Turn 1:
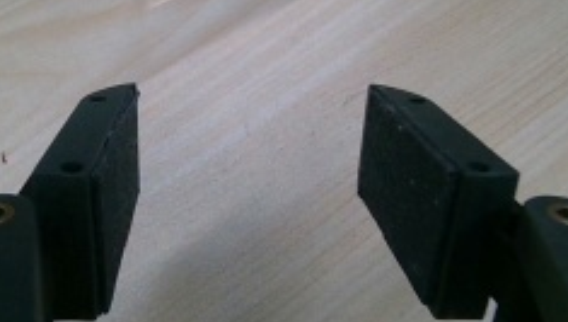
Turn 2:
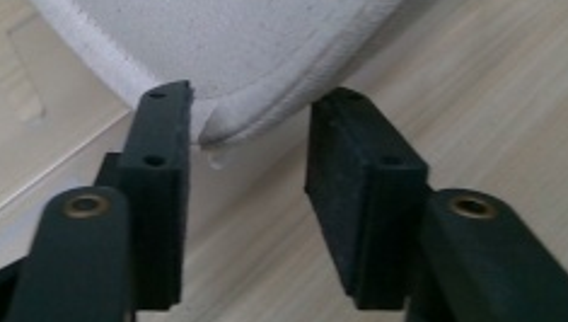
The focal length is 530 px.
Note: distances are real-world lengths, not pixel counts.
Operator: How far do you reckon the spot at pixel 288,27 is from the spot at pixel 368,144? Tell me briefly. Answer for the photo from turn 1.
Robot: Straight line: 7.1 cm.
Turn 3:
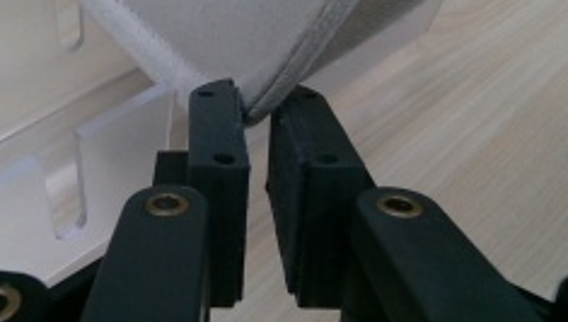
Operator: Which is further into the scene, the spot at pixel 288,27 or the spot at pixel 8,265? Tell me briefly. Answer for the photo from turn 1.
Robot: That's the spot at pixel 288,27.
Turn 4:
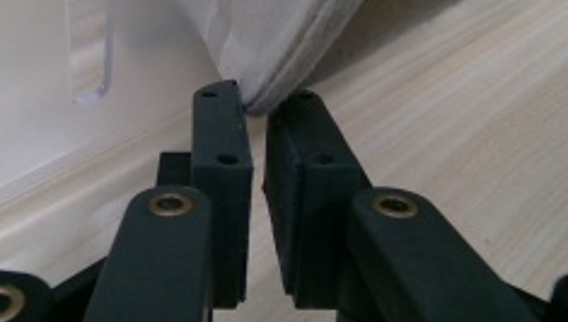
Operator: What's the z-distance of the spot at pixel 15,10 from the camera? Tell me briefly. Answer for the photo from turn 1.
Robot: About 15.8 cm from the camera.
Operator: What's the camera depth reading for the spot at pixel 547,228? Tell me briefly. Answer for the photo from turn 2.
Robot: I'd estimate 19.1 cm.
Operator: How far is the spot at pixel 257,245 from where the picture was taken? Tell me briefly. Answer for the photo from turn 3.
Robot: The camera is 18.9 cm from the spot at pixel 257,245.
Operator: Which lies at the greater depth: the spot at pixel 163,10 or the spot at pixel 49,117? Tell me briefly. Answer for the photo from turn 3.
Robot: The spot at pixel 49,117, I'd say.
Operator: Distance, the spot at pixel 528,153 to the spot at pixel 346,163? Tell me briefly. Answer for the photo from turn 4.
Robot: Estimated: 12.4 cm.
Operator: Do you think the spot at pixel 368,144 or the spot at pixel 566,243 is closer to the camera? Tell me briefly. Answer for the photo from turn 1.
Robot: The spot at pixel 566,243 is closer.
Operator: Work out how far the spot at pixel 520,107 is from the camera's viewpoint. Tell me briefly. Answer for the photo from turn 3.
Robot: Somewhere near 25.0 cm.
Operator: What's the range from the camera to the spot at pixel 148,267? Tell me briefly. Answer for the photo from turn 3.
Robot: Estimated at 6.2 cm.
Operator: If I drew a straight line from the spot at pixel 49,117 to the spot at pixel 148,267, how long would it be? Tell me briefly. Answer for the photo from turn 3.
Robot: I get 16.0 cm.
